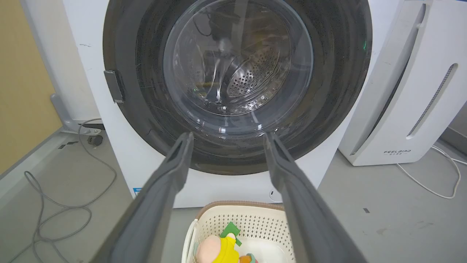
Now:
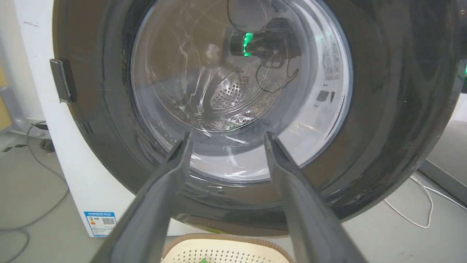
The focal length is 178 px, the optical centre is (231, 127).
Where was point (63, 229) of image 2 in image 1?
[117, 205]
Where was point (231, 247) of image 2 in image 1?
[252, 212]
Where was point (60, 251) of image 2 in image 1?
[117, 221]
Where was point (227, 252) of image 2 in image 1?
[250, 217]
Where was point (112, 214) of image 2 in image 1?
hidden
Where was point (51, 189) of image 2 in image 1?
[103, 175]
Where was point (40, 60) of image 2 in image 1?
[93, 71]
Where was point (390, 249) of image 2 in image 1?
[409, 218]
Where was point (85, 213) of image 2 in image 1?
[134, 189]
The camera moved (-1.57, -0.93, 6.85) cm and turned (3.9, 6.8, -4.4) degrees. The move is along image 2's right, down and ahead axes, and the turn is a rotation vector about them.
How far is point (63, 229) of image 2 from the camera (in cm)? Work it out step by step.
Match in image 1: (117, 205)
Lens distortion: too large to triangulate
Depth by eye: about 49.6 cm
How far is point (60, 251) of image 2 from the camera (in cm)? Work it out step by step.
Match in image 1: (117, 221)
Lens distortion: too large to triangulate
Depth by eye: about 44.8 cm
